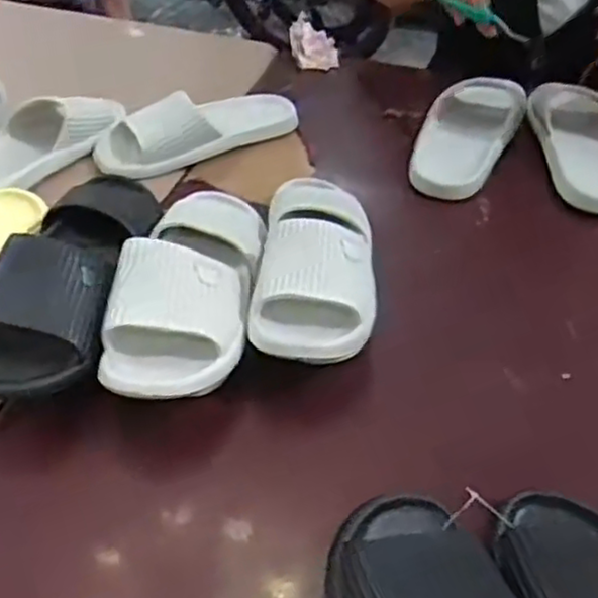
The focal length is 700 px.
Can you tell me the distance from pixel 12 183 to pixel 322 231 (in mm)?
387

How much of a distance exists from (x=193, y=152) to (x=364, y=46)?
1.828m

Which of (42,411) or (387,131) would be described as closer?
(42,411)

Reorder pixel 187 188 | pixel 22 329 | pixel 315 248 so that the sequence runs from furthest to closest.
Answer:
pixel 187 188 → pixel 315 248 → pixel 22 329

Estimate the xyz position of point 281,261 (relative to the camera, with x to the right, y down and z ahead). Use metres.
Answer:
(-0.016, -0.033, 0.627)

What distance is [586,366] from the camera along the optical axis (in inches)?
24.61

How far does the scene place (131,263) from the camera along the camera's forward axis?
1.938 feet

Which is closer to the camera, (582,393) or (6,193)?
(582,393)

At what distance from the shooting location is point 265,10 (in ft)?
9.044

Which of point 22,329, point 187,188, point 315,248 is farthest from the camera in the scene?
point 187,188

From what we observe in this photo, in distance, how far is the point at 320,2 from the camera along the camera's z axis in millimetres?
2718

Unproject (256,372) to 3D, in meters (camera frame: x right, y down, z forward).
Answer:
(-0.040, 0.068, 0.647)

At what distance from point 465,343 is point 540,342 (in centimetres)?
6.7

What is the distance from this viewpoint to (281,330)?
1.906ft

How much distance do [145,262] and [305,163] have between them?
0.356 metres

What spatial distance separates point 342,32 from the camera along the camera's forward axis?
252.0 centimetres

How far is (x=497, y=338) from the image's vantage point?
0.663m

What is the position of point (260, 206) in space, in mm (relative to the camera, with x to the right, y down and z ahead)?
(-45, -104, 801)

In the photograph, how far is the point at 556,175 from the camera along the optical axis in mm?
855

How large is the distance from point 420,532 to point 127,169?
558mm

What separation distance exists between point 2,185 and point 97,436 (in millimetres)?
326

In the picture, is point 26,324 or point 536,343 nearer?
point 26,324

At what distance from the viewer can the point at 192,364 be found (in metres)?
0.562
